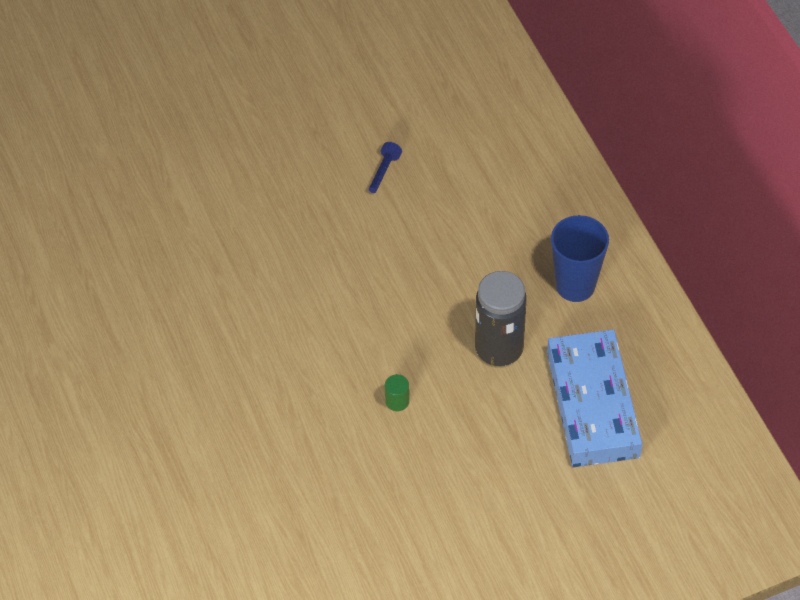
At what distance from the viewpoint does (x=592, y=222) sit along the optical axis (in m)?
2.642

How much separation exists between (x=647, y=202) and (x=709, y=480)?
1039 millimetres

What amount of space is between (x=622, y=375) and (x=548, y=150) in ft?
1.330

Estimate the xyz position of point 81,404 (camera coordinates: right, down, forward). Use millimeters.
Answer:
(-416, 136, 2626)

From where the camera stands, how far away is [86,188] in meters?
2.820

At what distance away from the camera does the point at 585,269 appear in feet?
8.592

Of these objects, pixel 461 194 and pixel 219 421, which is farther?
pixel 461 194

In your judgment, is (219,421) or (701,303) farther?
(701,303)

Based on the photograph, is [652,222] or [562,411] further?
[652,222]

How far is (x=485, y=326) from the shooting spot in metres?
2.571

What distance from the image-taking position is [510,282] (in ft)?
8.369

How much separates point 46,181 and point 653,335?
0.875 meters

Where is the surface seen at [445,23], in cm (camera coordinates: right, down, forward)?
(6.7, -40.9, 297.6)

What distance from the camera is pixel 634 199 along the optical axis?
3.563 m

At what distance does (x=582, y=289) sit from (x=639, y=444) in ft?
0.803

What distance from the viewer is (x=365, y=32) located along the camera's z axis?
9.741ft

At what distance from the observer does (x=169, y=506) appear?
2.541 metres
